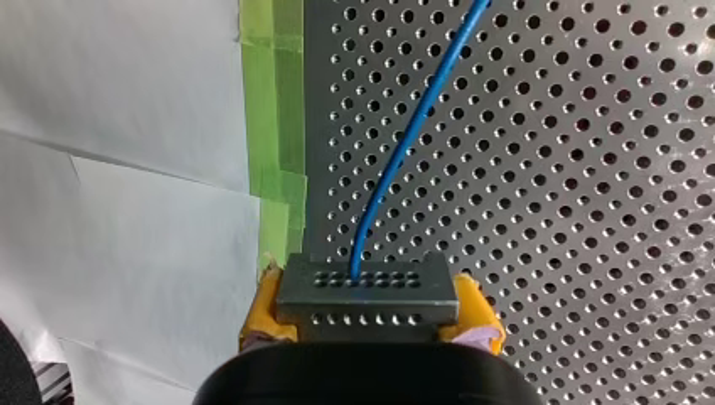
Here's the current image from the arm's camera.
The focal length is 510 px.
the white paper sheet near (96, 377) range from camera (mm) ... 609
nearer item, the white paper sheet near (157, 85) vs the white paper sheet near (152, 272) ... white paper sheet near (157, 85)
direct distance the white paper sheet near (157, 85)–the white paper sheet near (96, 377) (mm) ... 385
